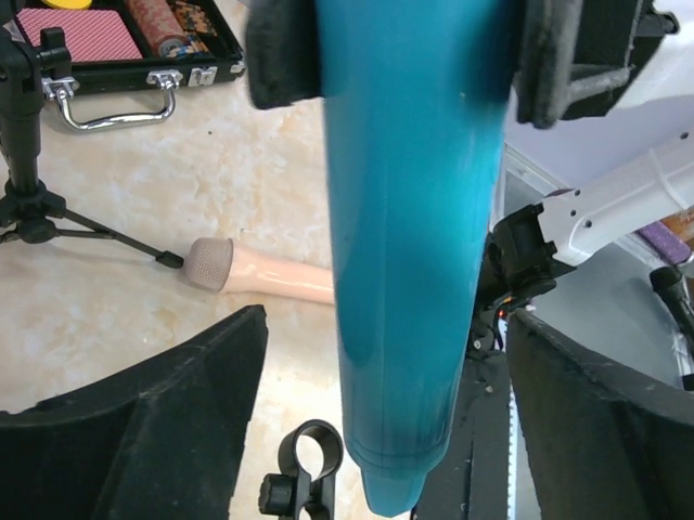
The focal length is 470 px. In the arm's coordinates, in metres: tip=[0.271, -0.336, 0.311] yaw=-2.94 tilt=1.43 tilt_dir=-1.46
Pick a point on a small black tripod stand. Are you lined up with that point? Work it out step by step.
Small black tripod stand: pixel (8, 105)
Where the gripper would land if lowered straight down: (199, 449)
Error right in the image: about -0.154 m
Error up in the image: about 0.130 m
Image right, in the arm's axes = (cos(yaw), sin(yaw)) = (cos(-2.94), sin(-2.94)) = (-0.980, -0.200)
Image up, in the arm's axes = (-sin(yaw), cos(yaw)) = (0.200, -0.980)
Move = error right * image right + error up * image up = -0.154 * (-0.980, -0.200) + 0.130 * (0.200, -0.980) = (0.177, -0.097) m
Goal = tip + move = (0.271, -0.336) + (0.177, -0.097) = (0.448, -0.433) m
Distance to move = sqrt(0.177^2 + (-0.097)^2) = 0.202 m
Lined up (within 0.02 m)? 0.202 >= 0.02, so no
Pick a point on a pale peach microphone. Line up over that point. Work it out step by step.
Pale peach microphone: pixel (229, 268)
Where the gripper would land if lowered straight down: (199, 449)
Error right in the image: about -0.010 m (measured parallel to the ground, though from here the point appears right of the landing spot)
Error up in the image: about 0.140 m
Image right, in the arm's axes = (cos(yaw), sin(yaw)) = (cos(-2.94), sin(-2.94)) = (-0.980, -0.200)
Image up, in the arm's axes = (-sin(yaw), cos(yaw)) = (0.200, -0.980)
Move = error right * image right + error up * image up = -0.010 * (-0.980, -0.200) + 0.140 * (0.200, -0.980) = (0.038, -0.135) m
Goal = tip + move = (0.271, -0.336) + (0.038, -0.135) = (0.309, -0.471) m
Distance to move = sqrt(0.038^2 + (-0.135)^2) = 0.140 m
Lined up before the move (within 0.02 m)? 0.140 >= 0.02, so no
